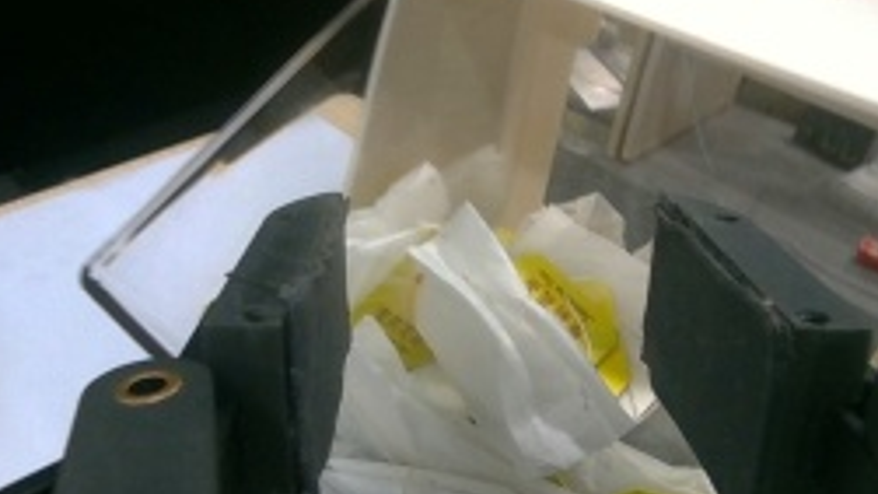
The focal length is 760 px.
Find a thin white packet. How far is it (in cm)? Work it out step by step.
Position in the image: (550, 418)
Opposite edges: (423, 243), (581, 457)
Apparent size = √((581 - 423)² + (457 - 243)²) = 266 px
Actual size ≈ 3.8 cm
Depth = focal length × actual size / apparent size = 760 × 3.8 / 266 = 10.9 cm
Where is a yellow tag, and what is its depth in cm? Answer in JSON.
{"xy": [575, 299], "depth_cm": 16.9}
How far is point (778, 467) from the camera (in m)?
0.074
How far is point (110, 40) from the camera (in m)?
1.116
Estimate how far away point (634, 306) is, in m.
0.168
